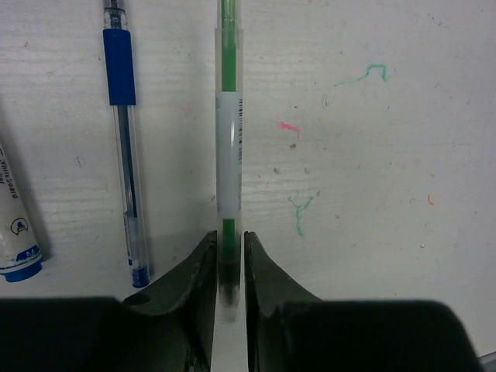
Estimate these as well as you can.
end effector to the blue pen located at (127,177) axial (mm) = 12
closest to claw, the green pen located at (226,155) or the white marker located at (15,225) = green pen
